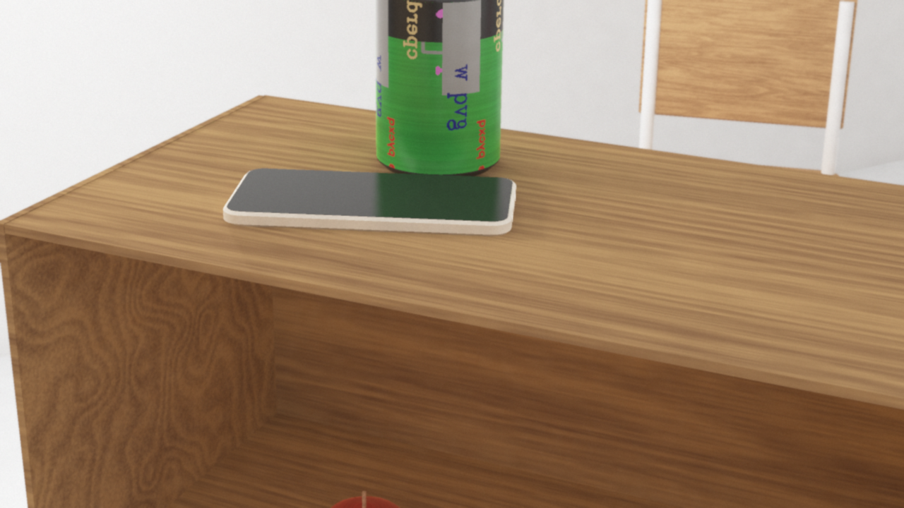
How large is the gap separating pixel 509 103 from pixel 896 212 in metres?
2.99

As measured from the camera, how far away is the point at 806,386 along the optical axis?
638 millimetres

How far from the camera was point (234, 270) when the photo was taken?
0.74m

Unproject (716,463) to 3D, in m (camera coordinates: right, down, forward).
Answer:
(0.173, 0.137, 0.979)

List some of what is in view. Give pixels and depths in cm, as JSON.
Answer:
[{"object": "phone", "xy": [373, 202], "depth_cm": 81.0}]

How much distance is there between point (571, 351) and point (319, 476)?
0.643 feet

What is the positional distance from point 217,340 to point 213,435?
6.9 cm

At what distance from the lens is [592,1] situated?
3.83 metres

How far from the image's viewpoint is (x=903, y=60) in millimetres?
4506

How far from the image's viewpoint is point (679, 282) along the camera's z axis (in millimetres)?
733

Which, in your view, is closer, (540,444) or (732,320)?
(732,320)

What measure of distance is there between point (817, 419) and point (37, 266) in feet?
1.58

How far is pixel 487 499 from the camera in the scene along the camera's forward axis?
100.7 cm

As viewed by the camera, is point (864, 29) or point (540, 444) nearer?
point (540, 444)

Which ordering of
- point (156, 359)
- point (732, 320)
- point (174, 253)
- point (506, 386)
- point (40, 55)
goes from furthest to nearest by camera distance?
point (40, 55)
point (506, 386)
point (156, 359)
point (174, 253)
point (732, 320)

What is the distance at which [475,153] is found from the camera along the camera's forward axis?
0.87 meters

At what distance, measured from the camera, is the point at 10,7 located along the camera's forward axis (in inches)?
120.56

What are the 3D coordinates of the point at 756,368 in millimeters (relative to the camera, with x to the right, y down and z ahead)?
(131, 49, 646)
